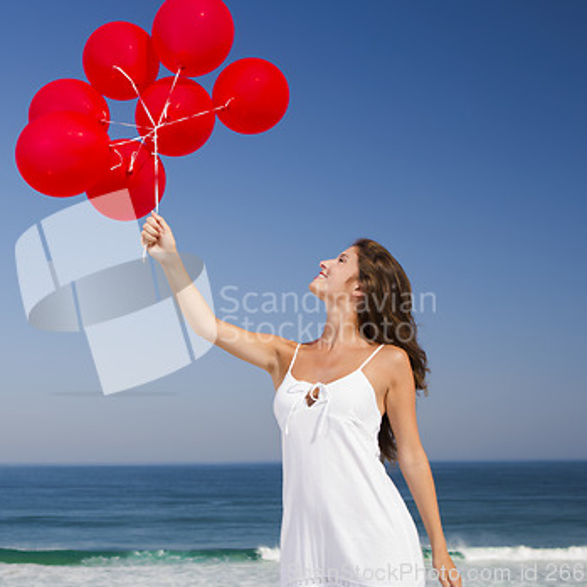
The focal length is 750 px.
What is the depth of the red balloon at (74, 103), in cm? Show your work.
Edges: (28, 107), (110, 116)
True size ≈ 32.5 cm
Size in the image = √((110 − 28)² + (116 − 107)²) = 82 px
Distance from the camera = focal length × true size / size in the image = 750 × 32.5 / 82 = 297.3 cm
